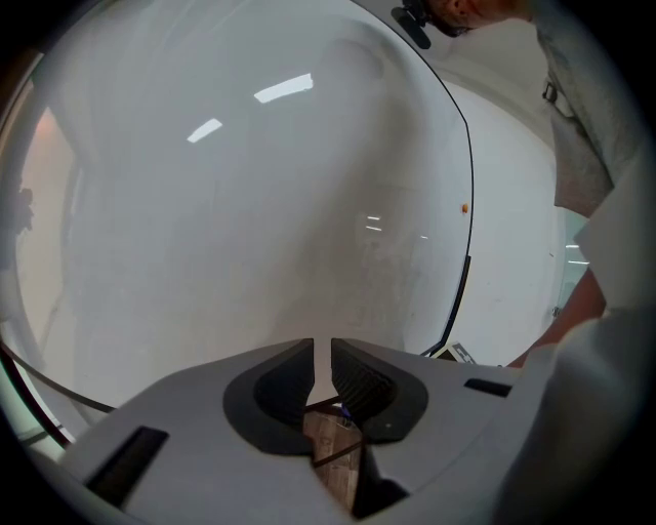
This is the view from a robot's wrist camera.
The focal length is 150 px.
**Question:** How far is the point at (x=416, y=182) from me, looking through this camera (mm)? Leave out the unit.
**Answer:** 213

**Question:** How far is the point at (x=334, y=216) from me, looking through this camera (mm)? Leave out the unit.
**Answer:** 152

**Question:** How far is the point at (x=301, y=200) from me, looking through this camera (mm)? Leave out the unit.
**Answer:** 133

